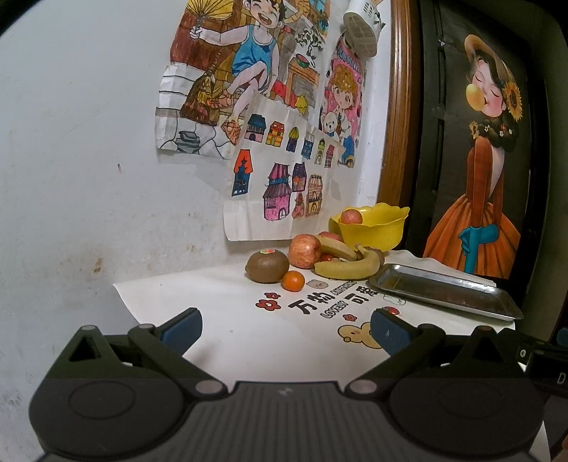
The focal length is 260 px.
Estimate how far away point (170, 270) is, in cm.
36.2
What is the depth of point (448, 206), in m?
0.971
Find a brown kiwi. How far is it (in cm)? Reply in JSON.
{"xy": [267, 267], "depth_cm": 38.6}
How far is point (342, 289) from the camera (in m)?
0.429
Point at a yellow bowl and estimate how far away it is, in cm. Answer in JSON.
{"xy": [376, 231], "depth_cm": 62.7}
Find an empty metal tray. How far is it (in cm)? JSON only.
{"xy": [440, 290], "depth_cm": 46.3}
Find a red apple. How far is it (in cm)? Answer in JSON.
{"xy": [304, 250], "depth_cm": 48.3}
